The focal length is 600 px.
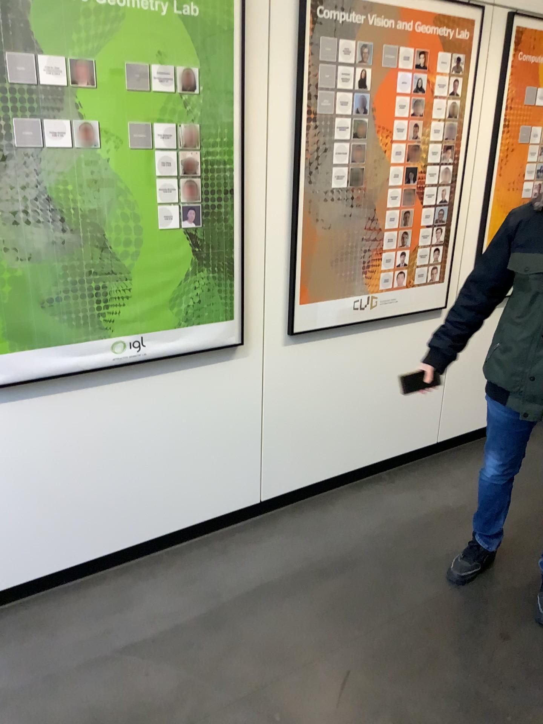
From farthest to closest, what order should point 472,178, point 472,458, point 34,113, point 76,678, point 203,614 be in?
point 472,458, point 472,178, point 203,614, point 76,678, point 34,113

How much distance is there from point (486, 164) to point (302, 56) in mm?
1128

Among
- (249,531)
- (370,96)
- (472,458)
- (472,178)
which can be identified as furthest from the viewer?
(472,458)

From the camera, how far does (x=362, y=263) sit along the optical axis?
256cm

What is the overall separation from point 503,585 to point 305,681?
90 centimetres

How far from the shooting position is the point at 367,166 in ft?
7.97

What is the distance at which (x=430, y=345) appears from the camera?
2178 millimetres

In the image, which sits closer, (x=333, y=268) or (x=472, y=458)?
(x=333, y=268)

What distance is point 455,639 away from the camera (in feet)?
6.76

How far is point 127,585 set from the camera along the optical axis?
2262 millimetres

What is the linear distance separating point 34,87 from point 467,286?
1495 millimetres

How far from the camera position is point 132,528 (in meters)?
2.36

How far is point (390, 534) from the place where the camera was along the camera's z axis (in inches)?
102

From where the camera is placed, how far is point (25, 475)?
2053 millimetres

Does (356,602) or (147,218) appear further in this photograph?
(356,602)

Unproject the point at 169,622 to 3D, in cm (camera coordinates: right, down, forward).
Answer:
(-35, 94, 210)

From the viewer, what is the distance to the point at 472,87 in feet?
8.51

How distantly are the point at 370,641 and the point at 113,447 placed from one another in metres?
1.13

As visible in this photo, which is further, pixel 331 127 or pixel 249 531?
pixel 249 531

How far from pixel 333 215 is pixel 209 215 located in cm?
55

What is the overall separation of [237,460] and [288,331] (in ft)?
1.94

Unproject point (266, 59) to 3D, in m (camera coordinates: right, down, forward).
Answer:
(-0.02, -1.01, 2.07)

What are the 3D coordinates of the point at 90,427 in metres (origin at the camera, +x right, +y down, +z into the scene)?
(-0.64, 0.26, 2.13)
